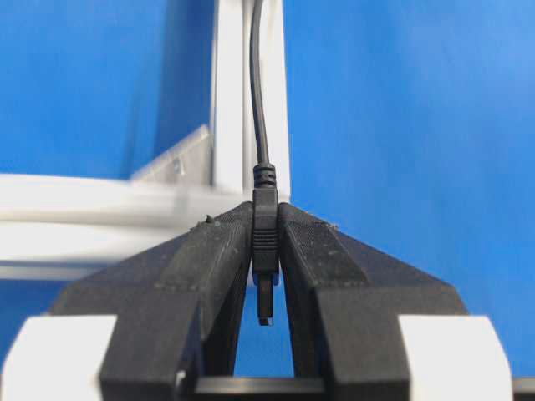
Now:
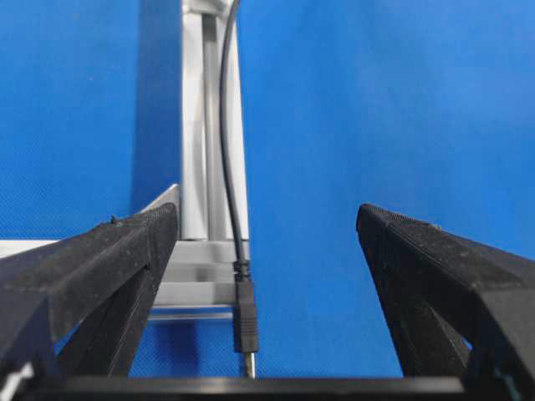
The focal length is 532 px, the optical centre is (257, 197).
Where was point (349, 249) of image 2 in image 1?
[399, 215]
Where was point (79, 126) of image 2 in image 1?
[97, 64]
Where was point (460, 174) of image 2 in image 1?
[522, 140]
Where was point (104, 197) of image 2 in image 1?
[122, 142]
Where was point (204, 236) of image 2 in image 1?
[239, 186]
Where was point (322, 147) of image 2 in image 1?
[369, 102]
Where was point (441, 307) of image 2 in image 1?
on the gripper
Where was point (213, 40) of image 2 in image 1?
out of view
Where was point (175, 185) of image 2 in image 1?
[206, 128]
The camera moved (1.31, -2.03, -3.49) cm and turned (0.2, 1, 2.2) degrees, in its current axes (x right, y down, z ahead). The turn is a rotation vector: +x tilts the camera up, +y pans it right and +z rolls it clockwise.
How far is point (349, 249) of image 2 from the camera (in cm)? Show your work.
Same point in image 1: (399, 215)
Lens distortion: small
Without the rotation = (399, 215) rotated by (-0.2, -1, -2.2) degrees = (390, 212)
Disparity in x = 390 − 349 = 41 px
Pixels from centre = 390 − 257 = 133 px
Depth = (focal length × move right − pixels from centre × move ahead) / disparity = (532 × 1.31 − 133 × (-3.49)) / 41 = (696.92 − (-464.17)) / 41 = 1161.09 / 41 = 28.3 cm
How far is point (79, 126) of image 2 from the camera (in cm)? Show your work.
Same point in image 1: (97, 64)
Lens distortion: small
Without the rotation = (97, 64) rotated by (-0.2, -1, -2.2) degrees = (82, 72)
Disparity in y = 72 − 126 = -54 px
Pixels from centre = 72 − 197 = -125 px
Depth = (focal length × move down − pixels from centre × move ahead) / disparity = (532 × (-2.03) − (-125) × (-3.49)) / (-54) = (-1079.96 − 436.25) / (-54) = -1516.21 / (-54) = 28.1 cm
